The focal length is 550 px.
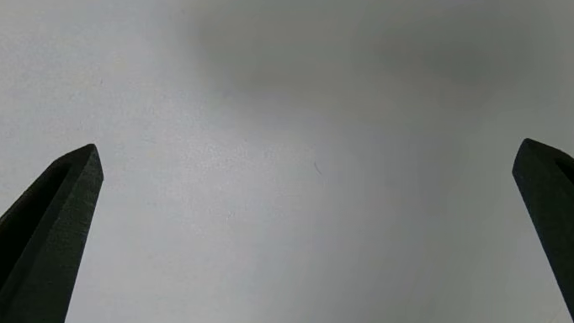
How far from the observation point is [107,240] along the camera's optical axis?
21.8cm

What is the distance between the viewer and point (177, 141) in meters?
0.21

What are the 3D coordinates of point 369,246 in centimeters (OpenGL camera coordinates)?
(3.3, -3.5, -22.2)

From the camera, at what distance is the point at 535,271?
227mm

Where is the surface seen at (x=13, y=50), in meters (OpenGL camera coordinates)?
(-0.101, 0.041, -0.199)

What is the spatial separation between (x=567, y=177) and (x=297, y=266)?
0.13 meters

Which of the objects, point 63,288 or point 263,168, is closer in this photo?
point 63,288

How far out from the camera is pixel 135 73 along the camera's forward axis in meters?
0.20

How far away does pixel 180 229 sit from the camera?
21.8cm

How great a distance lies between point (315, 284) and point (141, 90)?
10.4cm

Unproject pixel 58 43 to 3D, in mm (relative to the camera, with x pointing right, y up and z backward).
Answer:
(-83, 43, -199)

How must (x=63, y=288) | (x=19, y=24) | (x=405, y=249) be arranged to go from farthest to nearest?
1. (x=405, y=249)
2. (x=19, y=24)
3. (x=63, y=288)

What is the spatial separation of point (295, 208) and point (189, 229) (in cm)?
4.3

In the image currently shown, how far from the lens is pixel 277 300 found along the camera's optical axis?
0.23 m

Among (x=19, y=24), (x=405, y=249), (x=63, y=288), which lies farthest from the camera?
(x=405, y=249)

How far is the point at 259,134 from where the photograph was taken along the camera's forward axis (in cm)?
20.9

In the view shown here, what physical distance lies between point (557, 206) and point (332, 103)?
0.11 meters

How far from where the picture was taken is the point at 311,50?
202mm

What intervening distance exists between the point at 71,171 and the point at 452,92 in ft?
0.48

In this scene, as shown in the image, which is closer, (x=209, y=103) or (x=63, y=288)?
(x=63, y=288)

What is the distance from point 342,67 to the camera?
204 mm
